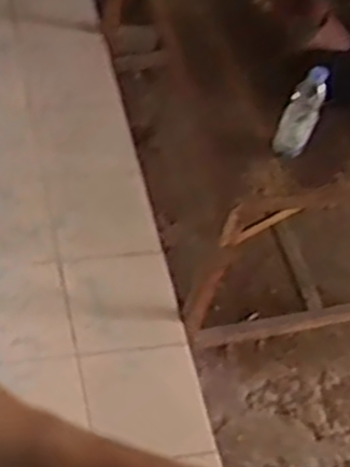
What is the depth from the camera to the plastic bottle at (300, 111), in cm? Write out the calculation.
Edges: (325, 66), (282, 156)
Real size across the view: about 22.4 cm
Size in pixels = sqrt((325 - 282)^2 + (156 - 66)^2) = 100 px
Focal length: about 810 px
Depth = focal length * real size / size in pixels = 810 * 22.4 / 100 = 181.4 cm
